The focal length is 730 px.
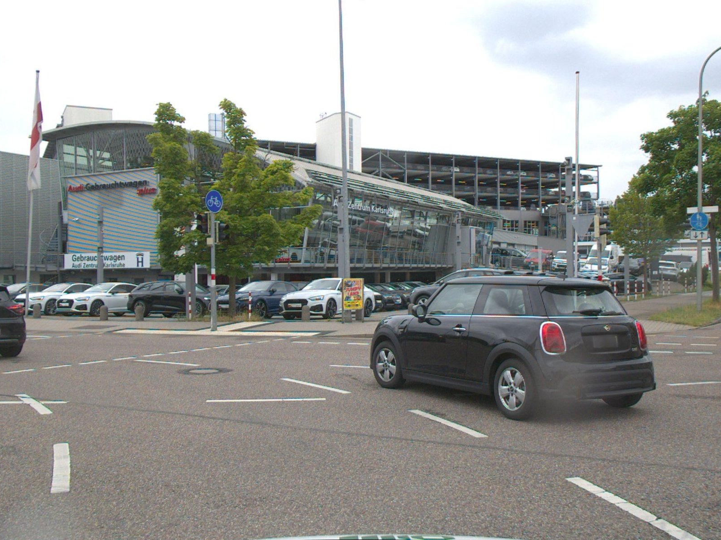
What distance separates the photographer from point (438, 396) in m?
8.83

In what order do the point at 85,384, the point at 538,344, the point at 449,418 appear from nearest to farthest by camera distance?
the point at 538,344
the point at 449,418
the point at 85,384

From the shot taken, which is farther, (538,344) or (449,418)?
(449,418)

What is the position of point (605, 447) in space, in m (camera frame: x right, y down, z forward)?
(2.04, 1.42, 6.09)

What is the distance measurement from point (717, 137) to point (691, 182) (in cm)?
287

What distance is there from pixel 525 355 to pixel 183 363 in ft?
23.0

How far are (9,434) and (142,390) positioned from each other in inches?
98.8

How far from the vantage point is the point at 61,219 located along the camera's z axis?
55958mm

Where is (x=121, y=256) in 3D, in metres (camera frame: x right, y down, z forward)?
(-16.01, -0.84, 48.73)

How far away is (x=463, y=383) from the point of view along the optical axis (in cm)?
827

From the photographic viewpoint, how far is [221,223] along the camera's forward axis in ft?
70.7

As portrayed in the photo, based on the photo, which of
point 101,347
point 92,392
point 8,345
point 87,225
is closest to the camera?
point 92,392

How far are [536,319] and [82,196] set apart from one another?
50.0m

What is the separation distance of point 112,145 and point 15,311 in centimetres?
4671

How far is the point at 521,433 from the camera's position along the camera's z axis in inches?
264

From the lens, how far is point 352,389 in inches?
374

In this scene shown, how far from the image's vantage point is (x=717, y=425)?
7.04 meters

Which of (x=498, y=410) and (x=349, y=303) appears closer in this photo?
(x=498, y=410)

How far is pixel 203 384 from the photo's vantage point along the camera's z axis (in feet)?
33.1

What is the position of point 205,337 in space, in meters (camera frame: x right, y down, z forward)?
(-3.95, 1.63, 18.48)

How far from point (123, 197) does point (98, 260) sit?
8546mm

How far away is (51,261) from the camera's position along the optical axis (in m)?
54.9
